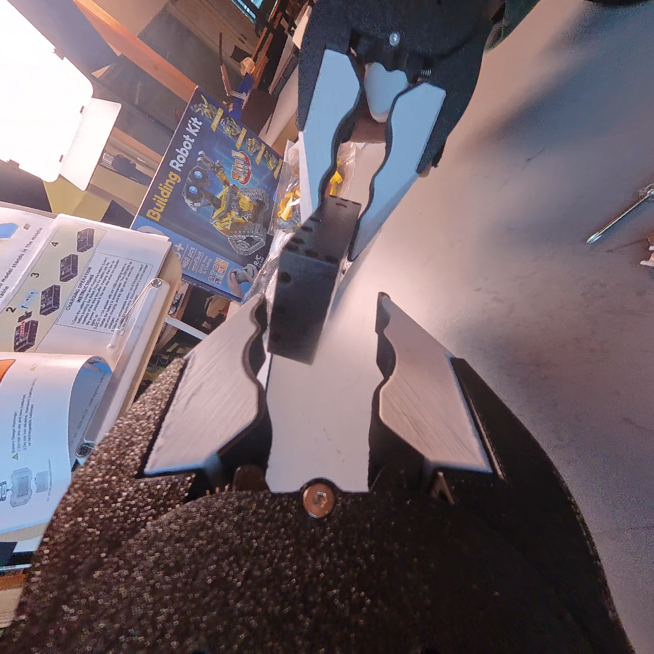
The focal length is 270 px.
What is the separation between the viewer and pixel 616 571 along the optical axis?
0.345ft

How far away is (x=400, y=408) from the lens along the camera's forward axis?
0.247ft

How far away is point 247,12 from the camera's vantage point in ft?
13.252

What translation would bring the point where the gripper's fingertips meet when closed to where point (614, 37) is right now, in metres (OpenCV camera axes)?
(0.184, -0.171, 0.023)

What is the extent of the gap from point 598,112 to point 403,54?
0.423ft

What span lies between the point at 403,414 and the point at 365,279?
0.755ft

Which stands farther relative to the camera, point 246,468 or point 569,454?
point 569,454

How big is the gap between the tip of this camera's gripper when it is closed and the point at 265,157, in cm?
53.5

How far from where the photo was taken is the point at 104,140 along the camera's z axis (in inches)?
20.34

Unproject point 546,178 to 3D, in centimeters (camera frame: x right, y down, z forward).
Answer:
(14.3, -9.7, 17.9)

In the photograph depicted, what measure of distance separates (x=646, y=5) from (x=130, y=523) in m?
0.349

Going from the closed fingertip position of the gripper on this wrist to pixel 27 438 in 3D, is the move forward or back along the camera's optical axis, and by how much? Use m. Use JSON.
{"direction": "forward", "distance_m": 0.058}

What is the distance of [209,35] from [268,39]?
1449 millimetres

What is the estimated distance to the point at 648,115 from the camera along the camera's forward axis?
148mm

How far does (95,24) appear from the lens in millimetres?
2742

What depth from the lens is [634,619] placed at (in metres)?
0.099

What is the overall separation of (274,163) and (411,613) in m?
0.661

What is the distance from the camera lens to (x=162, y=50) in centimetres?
366.6

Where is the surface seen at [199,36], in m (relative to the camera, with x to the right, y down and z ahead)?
(-1.852, -4.210, 3.983)

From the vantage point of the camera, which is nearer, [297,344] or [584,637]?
[584,637]

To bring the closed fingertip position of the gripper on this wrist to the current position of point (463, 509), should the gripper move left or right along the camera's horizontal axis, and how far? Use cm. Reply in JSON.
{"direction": "right", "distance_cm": 2.7}

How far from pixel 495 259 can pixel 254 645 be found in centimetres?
21.5

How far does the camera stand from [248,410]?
0.244 ft

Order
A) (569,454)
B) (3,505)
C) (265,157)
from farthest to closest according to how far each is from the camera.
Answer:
1. (265,157)
2. (3,505)
3. (569,454)

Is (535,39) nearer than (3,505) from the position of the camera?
No

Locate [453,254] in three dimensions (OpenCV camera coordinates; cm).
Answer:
(9.9, -5.7, 21.5)

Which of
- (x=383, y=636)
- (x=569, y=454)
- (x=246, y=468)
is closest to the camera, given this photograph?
(x=383, y=636)
